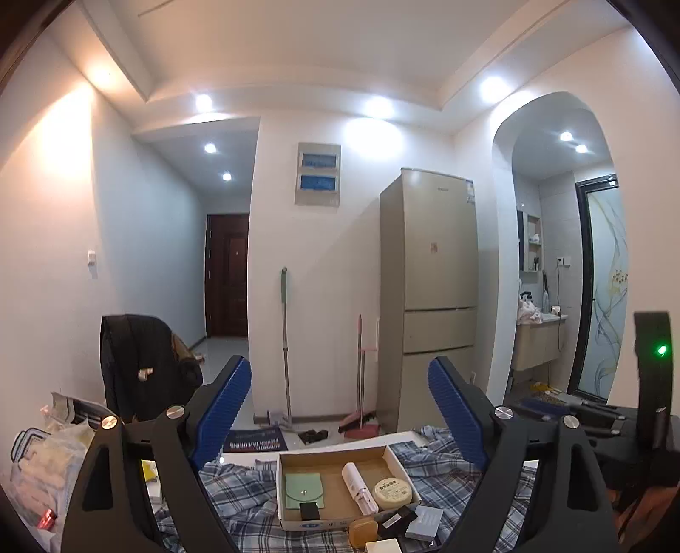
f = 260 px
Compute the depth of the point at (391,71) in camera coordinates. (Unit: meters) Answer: The point at (391,71) sits about 1.42 metres away.
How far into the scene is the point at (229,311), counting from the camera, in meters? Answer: Close to 4.19 metres.
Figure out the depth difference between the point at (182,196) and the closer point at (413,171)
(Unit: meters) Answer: Estimated 1.61 metres.
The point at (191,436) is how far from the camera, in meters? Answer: About 0.06 metres from the camera.
